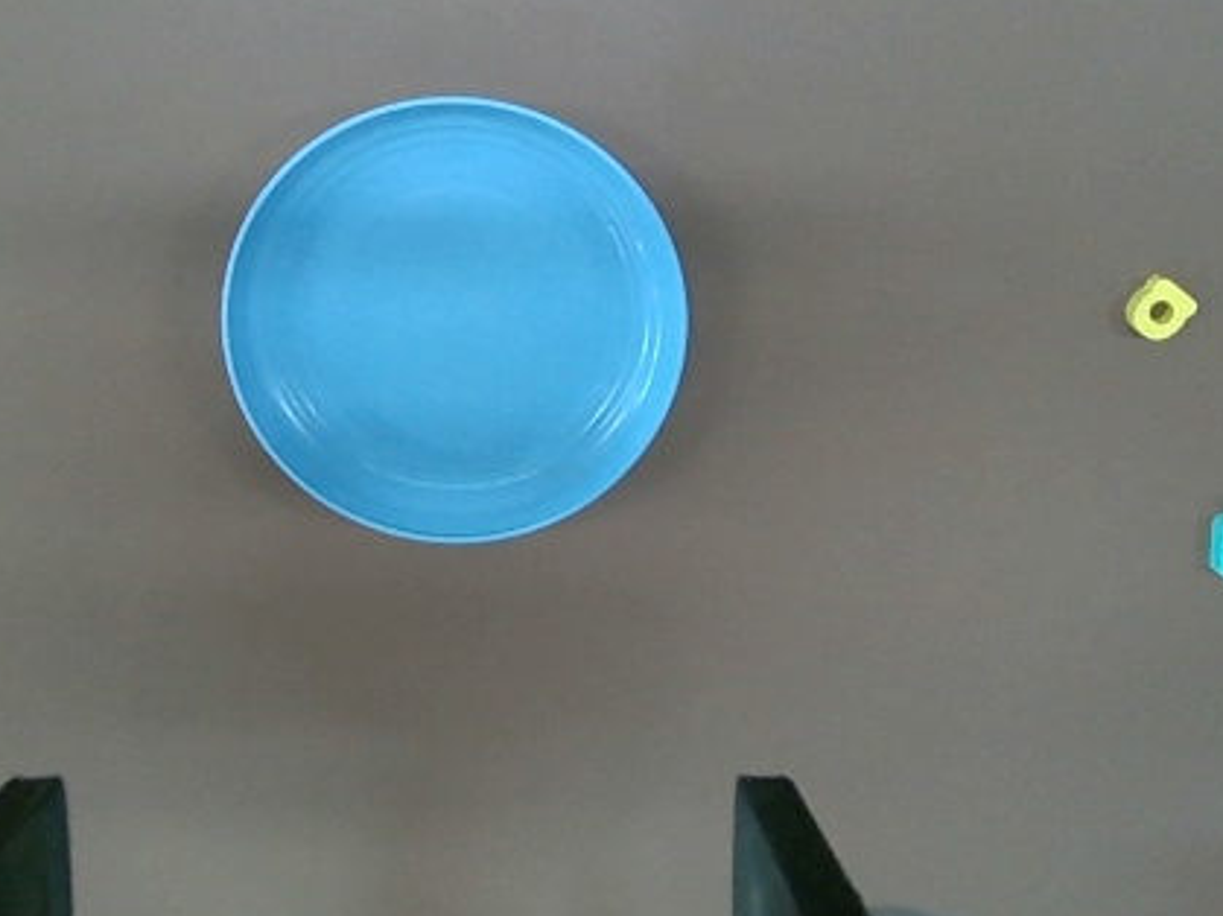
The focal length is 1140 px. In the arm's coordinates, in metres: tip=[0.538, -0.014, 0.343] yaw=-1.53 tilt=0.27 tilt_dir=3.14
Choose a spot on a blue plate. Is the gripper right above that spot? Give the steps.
Blue plate: pixel (456, 301)
Going straight down, the gripper lands at: (459, 238)
Error right in the image ≈ -0.002 m
Error up in the image ≈ -0.028 m
Image right, in the arm's axes = (cos(yaw), sin(yaw)) = (cos(-1.53), sin(-1.53)) = (0.041, -0.999)
Image up, in the arm's axes = (-sin(yaw), cos(yaw)) = (0.999, 0.041)
Move = error right × image right + error up × image up = -0.002 × (0.041, -0.999) + (-0.028) × (0.999, 0.041) = (-0.028, 0.001) m
Target = tip + move = (0.538, -0.014) + (-0.028, 0.001) = (0.510, -0.013) m
Length of the move = √((-0.028)² + 0.001²) = 0.028 m
Lined up (within 0.02 m)? 0.028 ≥ 0.02, so no
